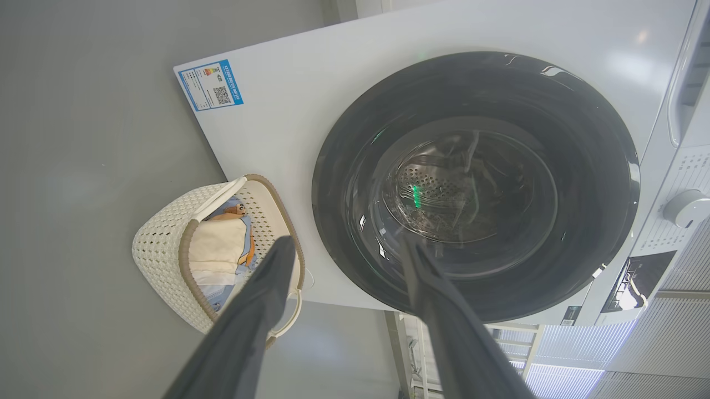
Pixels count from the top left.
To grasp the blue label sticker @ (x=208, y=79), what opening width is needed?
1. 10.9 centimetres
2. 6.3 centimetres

2

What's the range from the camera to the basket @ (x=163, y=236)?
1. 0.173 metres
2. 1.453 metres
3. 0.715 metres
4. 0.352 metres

4

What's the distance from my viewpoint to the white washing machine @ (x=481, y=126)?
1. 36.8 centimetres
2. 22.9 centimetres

1

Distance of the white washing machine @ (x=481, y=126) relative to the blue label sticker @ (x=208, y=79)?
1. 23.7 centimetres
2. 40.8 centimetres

2

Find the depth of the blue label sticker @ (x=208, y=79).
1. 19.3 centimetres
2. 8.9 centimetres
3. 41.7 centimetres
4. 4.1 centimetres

3

